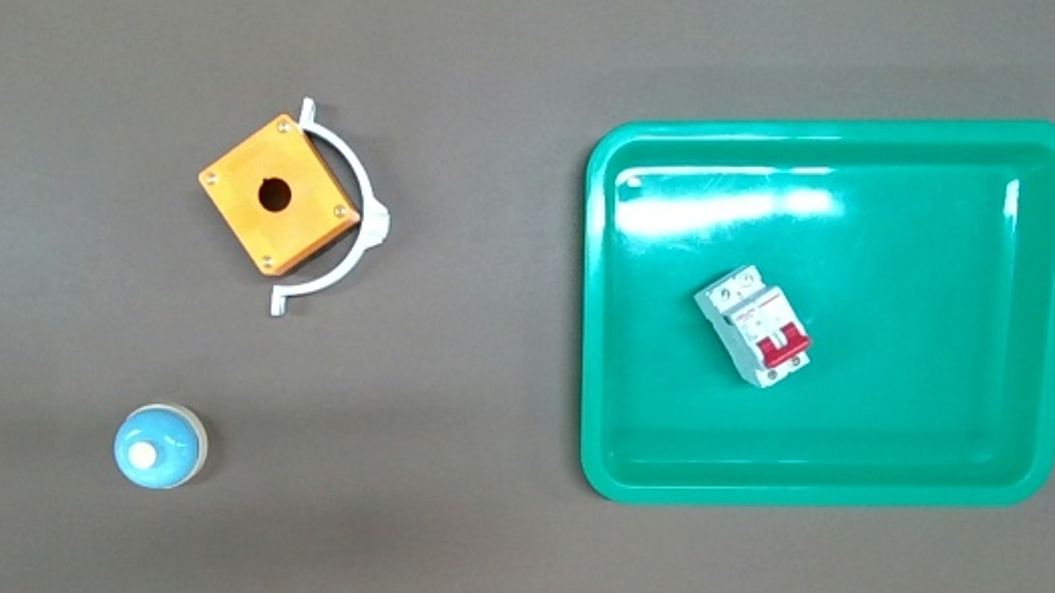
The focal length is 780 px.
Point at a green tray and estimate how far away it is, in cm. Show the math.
Pixel: (919, 240)
Opposite edges: (832, 123), (832, 503)
Span in pixels = 503 − 123 = 380 px
True span ≈ 26.0 cm
Depth = focal length × true span / span in pixels = 780 × 26.0 / 380 = 53.4 cm
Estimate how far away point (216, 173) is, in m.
0.50
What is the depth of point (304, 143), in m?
0.49
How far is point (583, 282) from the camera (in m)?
0.54
